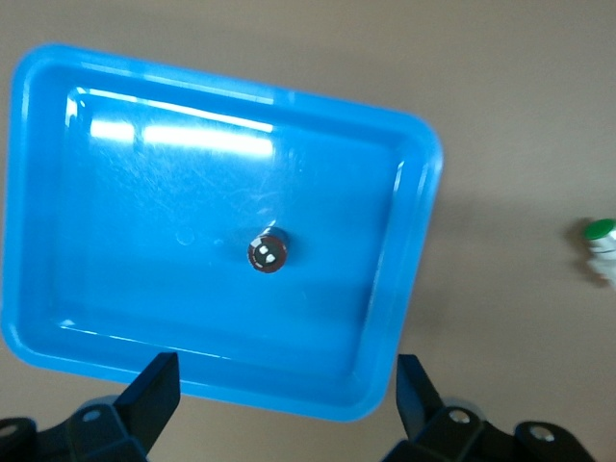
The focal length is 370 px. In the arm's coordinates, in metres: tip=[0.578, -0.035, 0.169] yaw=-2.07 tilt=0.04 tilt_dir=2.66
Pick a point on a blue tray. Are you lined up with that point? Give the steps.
Blue tray: pixel (150, 170)
Going straight down, the gripper lands at: (299, 279)
Offset right in the picture: about -0.125 m
Offset up in the picture: about 0.099 m
Picture right, in the arm's axes = (cos(yaw), sin(yaw)) = (cos(-2.07), sin(-2.07)) = (-0.479, -0.878)
Picture up, in the arm's axes = (-sin(yaw), cos(yaw)) = (0.878, -0.479)
Move = offset right * picture right + offset up * picture up = -0.125 * (-0.479, -0.878) + 0.099 * (0.878, -0.479) = (0.147, 0.062) m
New position = tip + move = (0.578, -0.035) + (0.147, 0.062) = (0.725, 0.027) m
Distance to move = sqrt(0.147^2 + 0.062^2) = 0.160 m
Lined up (within 0.02 m)? 0.160 >= 0.02, so no
